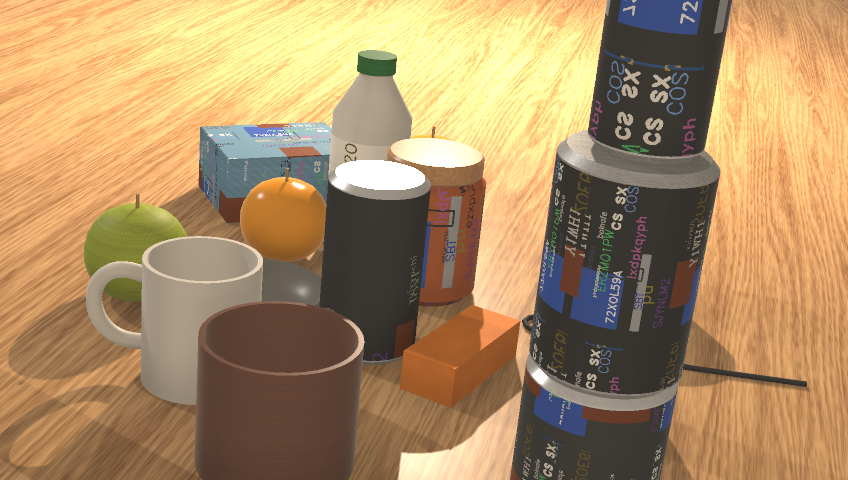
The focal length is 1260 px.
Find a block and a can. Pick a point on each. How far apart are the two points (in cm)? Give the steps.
Block: at (459, 355), depth ~ 79.0 cm
Can: at (620, 269), depth ~ 55.2 cm
Gap in the image plane ~ 8.7 cm
Depth gap = 79.0 - 55.2 = 23.8 cm
Distance = sqrt(gap in the image plane**2 + depth gap**2) = sqrt(8.7**2 + 23.8**2) = 25.3 cm
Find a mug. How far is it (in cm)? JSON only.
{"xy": [178, 304], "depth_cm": 73.2}
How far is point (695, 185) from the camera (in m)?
0.544
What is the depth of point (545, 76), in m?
1.597
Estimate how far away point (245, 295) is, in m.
0.745
